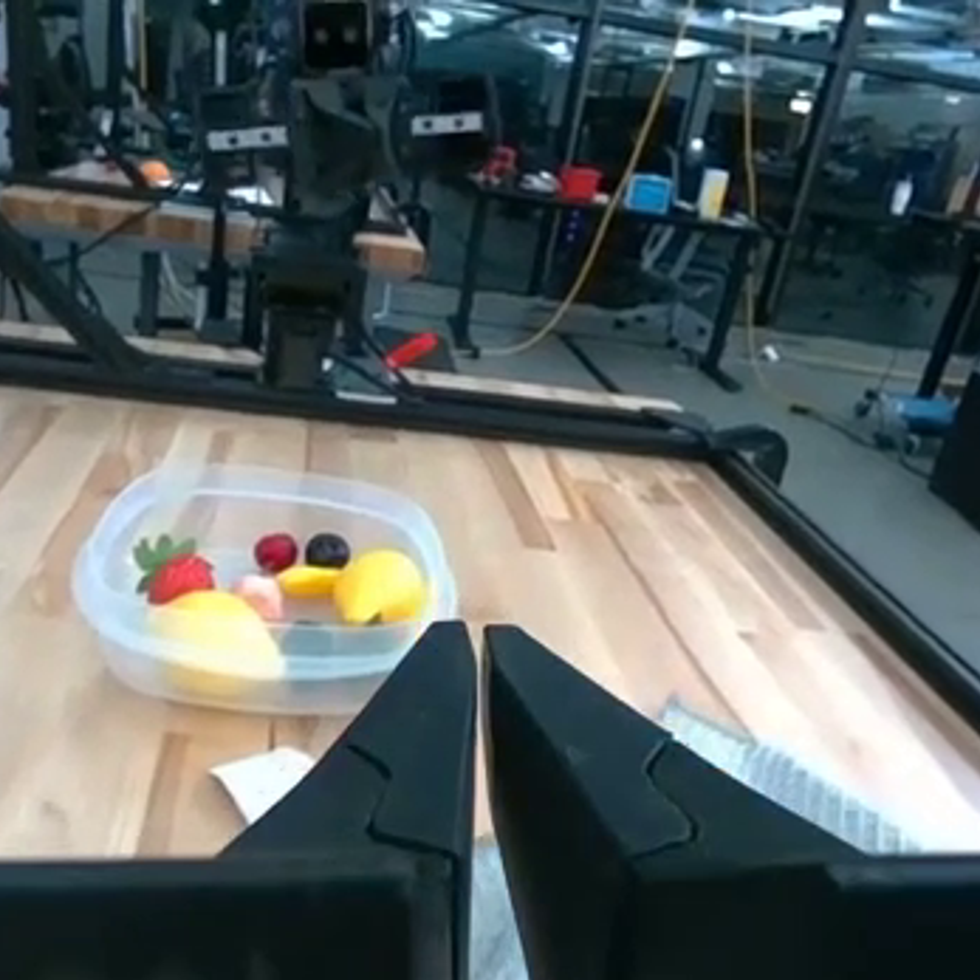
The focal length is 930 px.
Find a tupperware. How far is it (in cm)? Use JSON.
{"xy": [224, 506], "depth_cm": 51.2}
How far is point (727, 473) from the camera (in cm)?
77.9
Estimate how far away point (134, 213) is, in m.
1.61
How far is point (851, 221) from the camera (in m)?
4.42
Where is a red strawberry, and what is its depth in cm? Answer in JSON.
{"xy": [275, 552], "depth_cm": 51.0}
